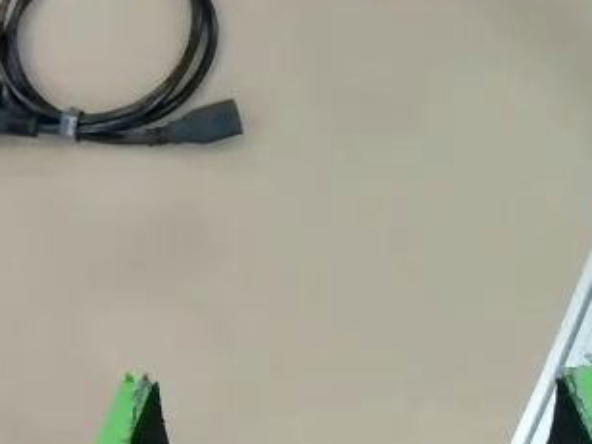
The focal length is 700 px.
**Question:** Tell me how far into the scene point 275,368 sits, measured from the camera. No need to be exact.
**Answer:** Maybe 43 cm.

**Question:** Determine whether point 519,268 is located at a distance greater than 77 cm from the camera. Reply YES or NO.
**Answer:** NO

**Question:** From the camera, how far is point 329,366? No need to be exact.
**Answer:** That's 43 cm.

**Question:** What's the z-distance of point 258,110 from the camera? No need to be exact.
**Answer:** 45 cm from the camera.

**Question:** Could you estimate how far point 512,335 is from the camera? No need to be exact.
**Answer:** It's roughly 44 cm from the lens.

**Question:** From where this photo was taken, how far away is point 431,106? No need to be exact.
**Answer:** It's 46 cm away.

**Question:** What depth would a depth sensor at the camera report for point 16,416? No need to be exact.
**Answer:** 41 cm or so.

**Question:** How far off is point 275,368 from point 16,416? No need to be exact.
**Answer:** My estimate is 17 cm.

